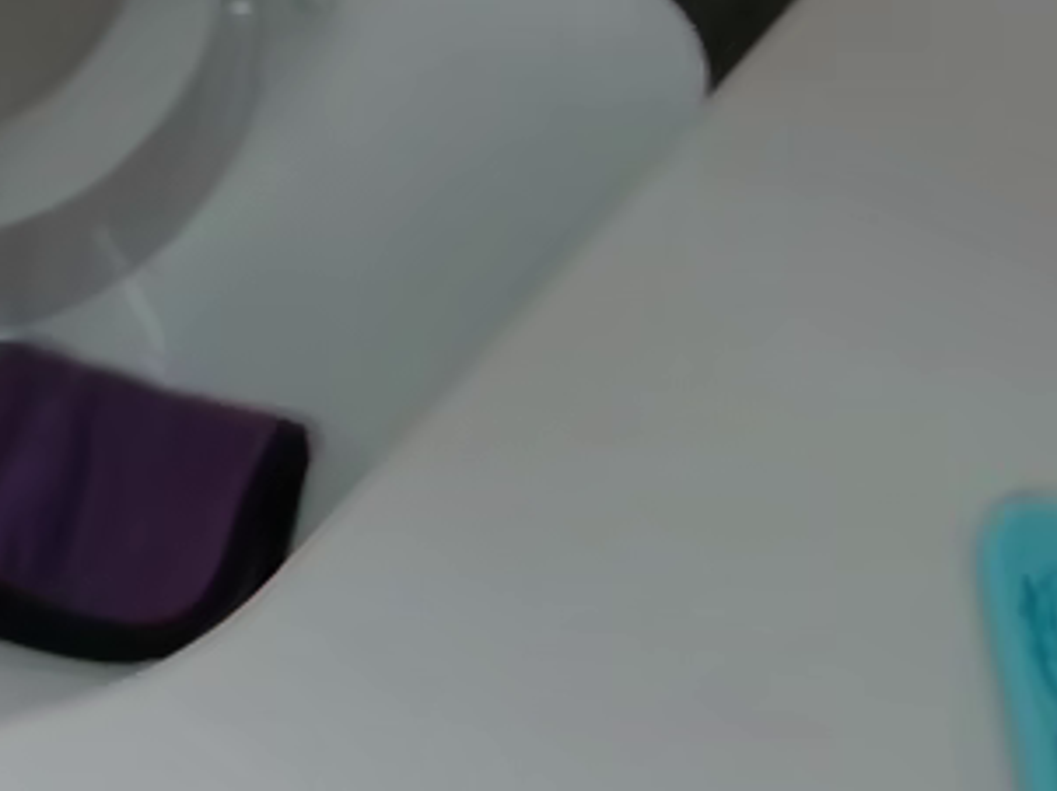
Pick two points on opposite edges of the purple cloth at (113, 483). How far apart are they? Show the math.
Real size ~ 10.0 cm
Endpoints: (65, 652), (143, 383)
Size in the image = sqrt((143 - 65)**2 + (652 - 383)**2) = 280 px
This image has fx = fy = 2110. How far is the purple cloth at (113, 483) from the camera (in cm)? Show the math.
Depth = focal length * real size / size in the image = 2110 * 10.0 / 280 = 75.4 cm
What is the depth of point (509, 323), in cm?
27.0
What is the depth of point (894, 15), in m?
0.281
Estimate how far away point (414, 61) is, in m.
0.819
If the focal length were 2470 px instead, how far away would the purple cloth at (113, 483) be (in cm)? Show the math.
Depth = focal length * real size / size in the image = 2470 * 10.0 / 280 = 88.2 cm
